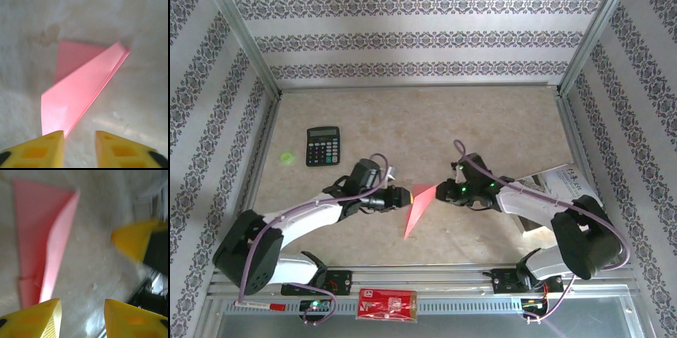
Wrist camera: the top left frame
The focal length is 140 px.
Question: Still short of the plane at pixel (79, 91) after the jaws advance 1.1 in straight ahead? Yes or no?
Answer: Yes

